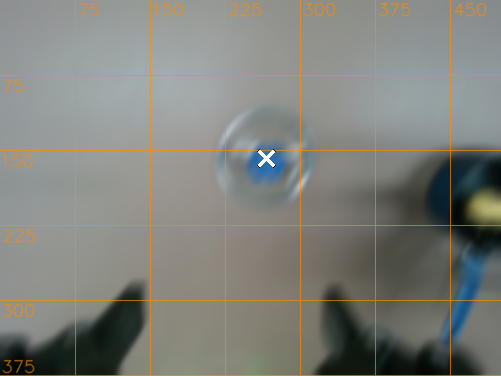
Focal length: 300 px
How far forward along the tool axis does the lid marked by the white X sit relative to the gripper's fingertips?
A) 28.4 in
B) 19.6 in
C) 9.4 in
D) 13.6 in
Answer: D)
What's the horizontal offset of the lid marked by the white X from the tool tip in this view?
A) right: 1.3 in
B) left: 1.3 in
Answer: A)
